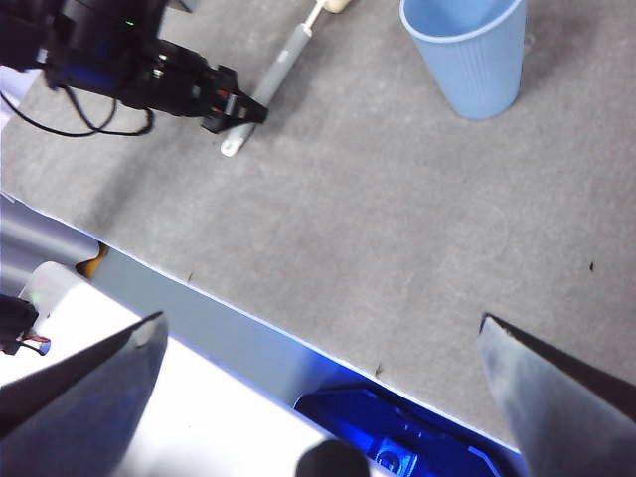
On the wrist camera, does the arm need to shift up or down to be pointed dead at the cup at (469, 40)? up
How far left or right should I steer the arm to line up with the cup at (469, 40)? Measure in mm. right: 89 mm
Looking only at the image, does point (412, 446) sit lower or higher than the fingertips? lower
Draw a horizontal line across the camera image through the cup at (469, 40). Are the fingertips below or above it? below
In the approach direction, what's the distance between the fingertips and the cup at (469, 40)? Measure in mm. 189 mm
